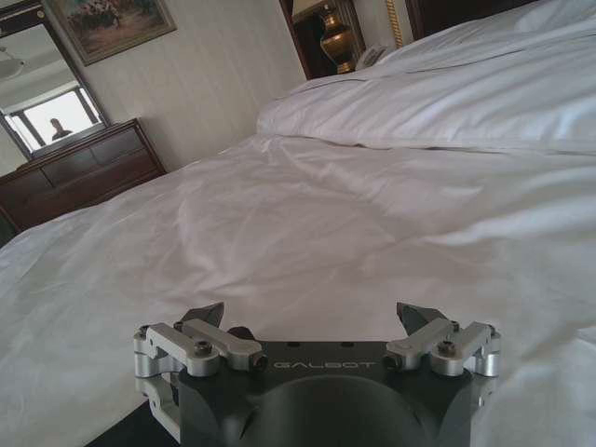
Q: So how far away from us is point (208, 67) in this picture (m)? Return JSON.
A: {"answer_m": 3.21}
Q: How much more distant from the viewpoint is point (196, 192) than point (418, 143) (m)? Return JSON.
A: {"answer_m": 0.31}
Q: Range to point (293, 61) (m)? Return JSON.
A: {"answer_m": 3.43}
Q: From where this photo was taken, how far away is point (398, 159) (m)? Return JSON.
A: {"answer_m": 0.59}
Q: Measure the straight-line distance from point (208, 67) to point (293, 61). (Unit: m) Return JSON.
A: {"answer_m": 0.80}
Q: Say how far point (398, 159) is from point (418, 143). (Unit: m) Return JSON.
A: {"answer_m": 0.05}
